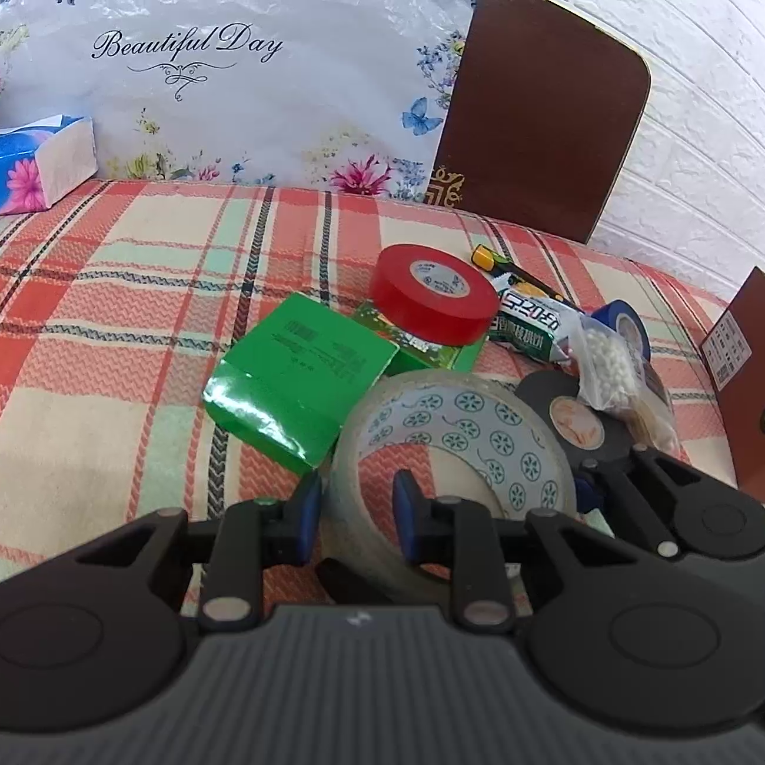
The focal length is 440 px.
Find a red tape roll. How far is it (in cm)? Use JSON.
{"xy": [431, 293], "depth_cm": 22.5}
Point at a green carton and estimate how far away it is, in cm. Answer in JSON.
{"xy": [286, 386], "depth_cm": 17.7}
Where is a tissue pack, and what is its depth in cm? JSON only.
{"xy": [12, 171], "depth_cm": 23.7}
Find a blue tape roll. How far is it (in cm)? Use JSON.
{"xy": [617, 314], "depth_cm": 27.3}
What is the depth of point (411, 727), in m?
0.038
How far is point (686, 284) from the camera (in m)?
0.445
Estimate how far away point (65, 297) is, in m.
0.213
